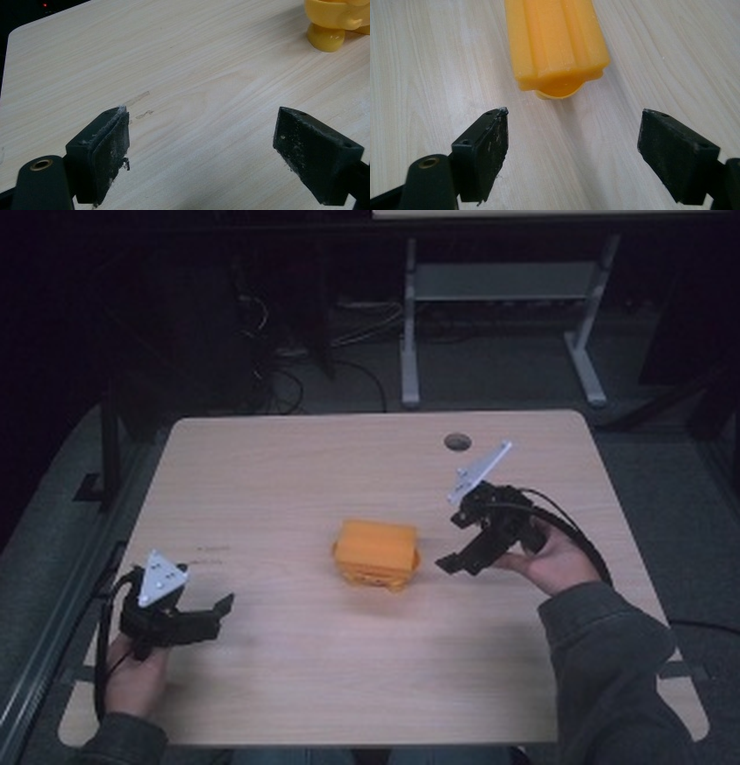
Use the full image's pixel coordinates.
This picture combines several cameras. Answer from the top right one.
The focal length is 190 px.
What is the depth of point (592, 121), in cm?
21.1
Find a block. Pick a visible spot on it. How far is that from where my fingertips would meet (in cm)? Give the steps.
Where the fingertips would meet: pixel (569, 119), depth: about 11.2 cm
Block: pixel (556, 45), depth: about 13.9 cm
Forward = object depth - fingertip depth = 13.9 - 11.2 = 2.7 cm
Right of the fingertips: about -0.7 cm
Down from the fingertips: about -5.2 cm
Straight-line distance = sqrt(forward^2 + right^2 + down^2) = sqrt(2.7^2 + (-0.7)^2 + (-5.2)^2) = 5.9 cm
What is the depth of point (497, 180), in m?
0.194
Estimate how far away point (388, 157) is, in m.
0.200
